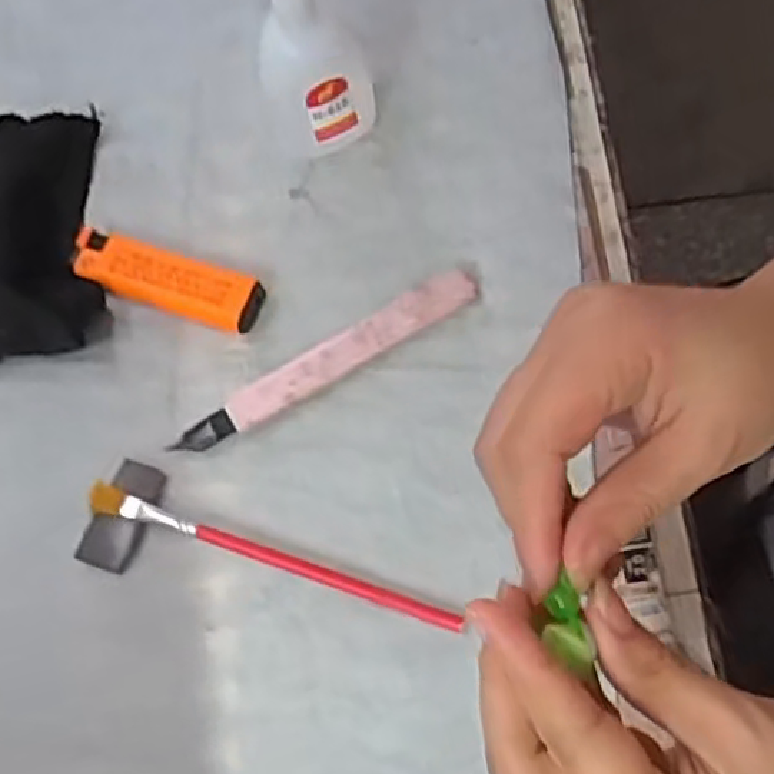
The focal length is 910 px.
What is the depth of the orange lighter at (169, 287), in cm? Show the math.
Edges: (75, 254), (260, 309)
Actual size parallel to the image plane ≈ 8.1 cm
Size in the image = sqrt((260 - 75)^2 + (309 - 254)^2) = 193 px
Distance from the camera = focal length * actual size / size in the image = 910 * 8.1 / 193 = 38.2 cm
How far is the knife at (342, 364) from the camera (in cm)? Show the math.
Edges: (173, 451), (477, 276)
Actual size parallel to the image plane ≈ 14.2 cm
Size in the image = sqrt((477 - 173)^2 + (451 - 276)^2) = 351 px
Distance from the camera = focal length * actual size / size in the image = 910 * 14.2 / 351 = 36.8 cm
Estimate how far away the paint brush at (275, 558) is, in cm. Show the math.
Edges: (88, 494), (462, 617)
Actual size parallel to the image plane ≈ 15.0 cm
Size in the image = sqrt((462 - 88)^2 + (617 - 494)^2) = 394 px
Distance from the camera = focal length * actual size / size in the image = 910 * 15.0 / 394 = 34.6 cm
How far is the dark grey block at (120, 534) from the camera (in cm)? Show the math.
Edges: (148, 464), (96, 568)
Actual size parallel to the image plane ≈ 4.5 cm
Size in the image = sqrt((148 - 96)^2 + (568 - 464)^2) = 116 px
Distance from the camera = focal length * actual size / size in the image = 910 * 4.5 / 116 = 35.3 cm
